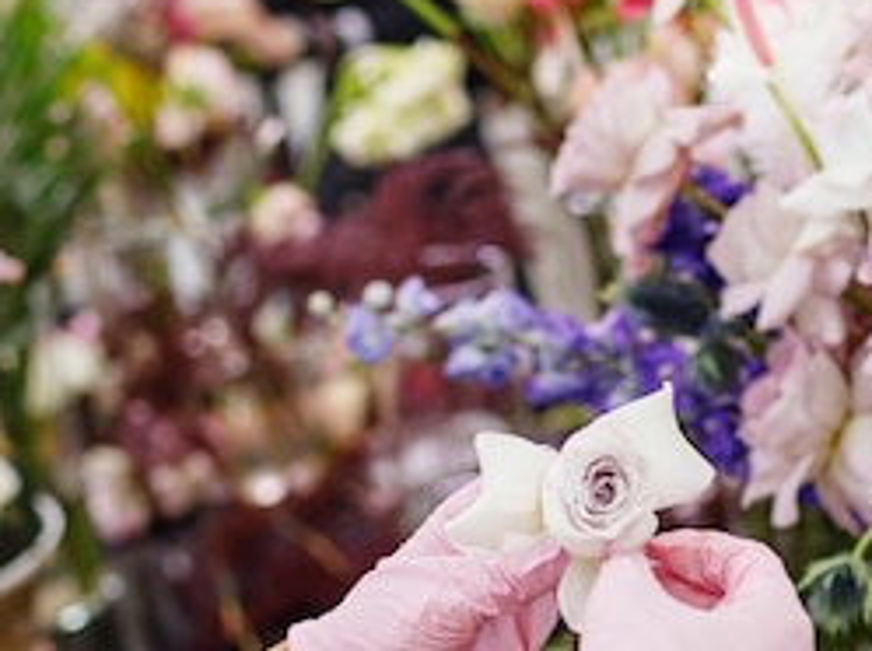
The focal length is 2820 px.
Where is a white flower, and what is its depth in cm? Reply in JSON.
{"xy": [586, 488], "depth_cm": 95.7}
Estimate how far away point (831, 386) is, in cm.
115.6
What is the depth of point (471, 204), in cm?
199.6
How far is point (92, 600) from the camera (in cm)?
220.1
